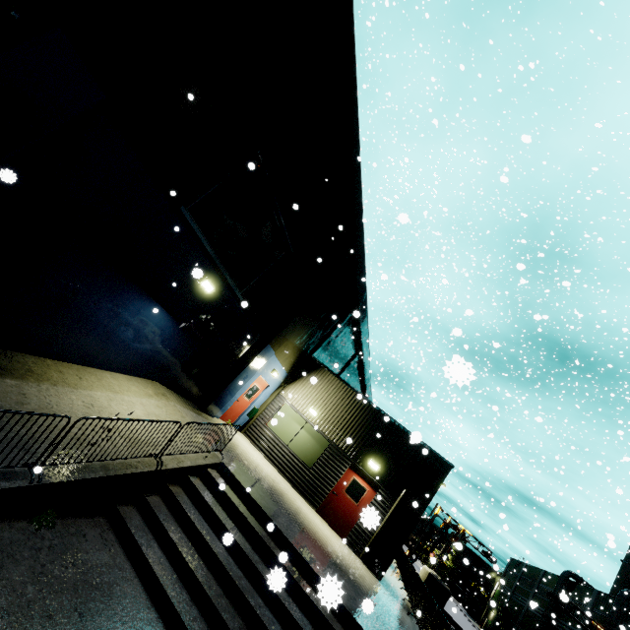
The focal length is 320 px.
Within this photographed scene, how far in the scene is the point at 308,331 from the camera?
50.2 feet

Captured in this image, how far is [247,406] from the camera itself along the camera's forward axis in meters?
14.8

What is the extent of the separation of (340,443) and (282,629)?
8883 mm

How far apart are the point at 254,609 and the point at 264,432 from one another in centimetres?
979

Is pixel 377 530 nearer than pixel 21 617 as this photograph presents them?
No

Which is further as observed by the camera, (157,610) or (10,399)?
(10,399)

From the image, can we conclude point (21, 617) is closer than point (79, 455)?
Yes

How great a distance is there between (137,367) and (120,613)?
588 centimetres

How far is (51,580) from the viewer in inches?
156

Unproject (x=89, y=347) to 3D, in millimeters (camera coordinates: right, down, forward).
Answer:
(-5457, 797, 7609)

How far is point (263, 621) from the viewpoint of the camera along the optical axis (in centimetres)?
531

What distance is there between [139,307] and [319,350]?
10.4 metres

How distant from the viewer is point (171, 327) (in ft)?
30.1

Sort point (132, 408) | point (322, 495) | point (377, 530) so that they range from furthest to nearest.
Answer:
point (322, 495) → point (377, 530) → point (132, 408)

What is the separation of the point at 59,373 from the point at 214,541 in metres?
4.82

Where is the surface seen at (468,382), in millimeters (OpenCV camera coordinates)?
(896, 395, 1844)

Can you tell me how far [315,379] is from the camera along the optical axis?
4.10 metres

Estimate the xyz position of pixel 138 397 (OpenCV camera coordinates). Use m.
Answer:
(-4.61, 2.14, 8.21)

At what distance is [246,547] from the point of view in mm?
6492

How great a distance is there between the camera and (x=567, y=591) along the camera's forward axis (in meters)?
47.7

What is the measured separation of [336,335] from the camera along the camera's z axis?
17.7m

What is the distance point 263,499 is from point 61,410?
513cm

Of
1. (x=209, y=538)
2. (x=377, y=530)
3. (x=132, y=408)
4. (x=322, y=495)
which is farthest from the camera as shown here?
(x=322, y=495)
